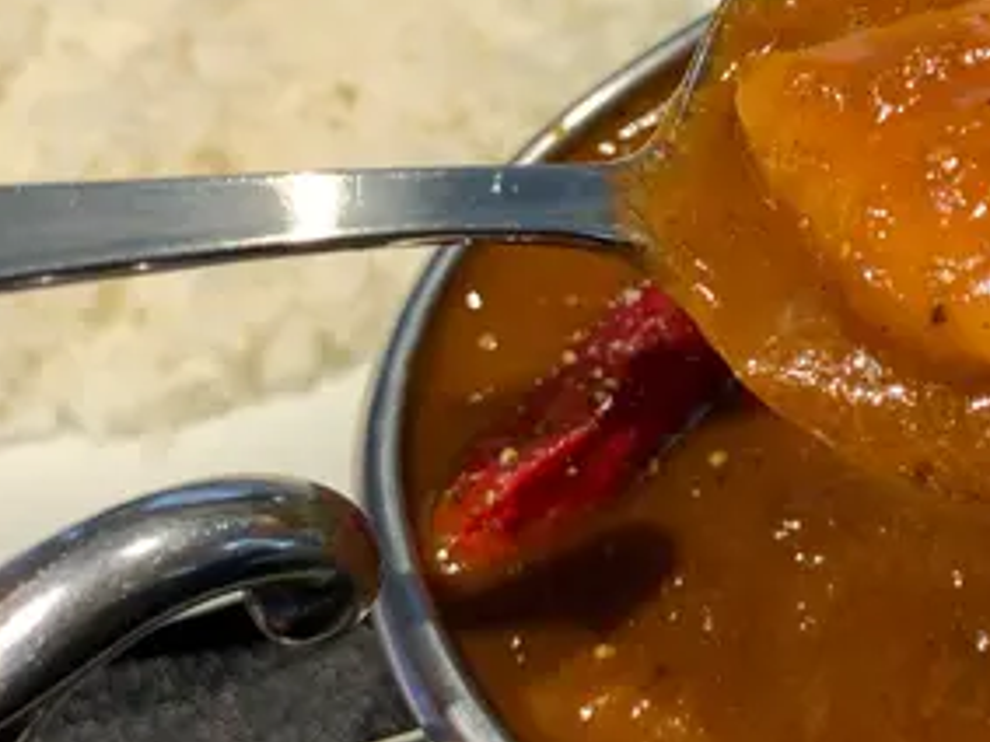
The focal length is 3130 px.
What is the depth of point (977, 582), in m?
0.247
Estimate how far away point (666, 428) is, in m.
0.254
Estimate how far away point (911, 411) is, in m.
0.225
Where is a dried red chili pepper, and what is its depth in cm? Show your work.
Pixel: (575, 439)
Opposite edges: (435, 575), (694, 327)
Apparent span = sqrt((694 - 435)**2 + (575 - 327)**2) = 359 px
Actual span ~ 2.9 cm
Distance = focal length * actual span / apparent span = 3130 * 2.9 / 359 = 25.3 cm
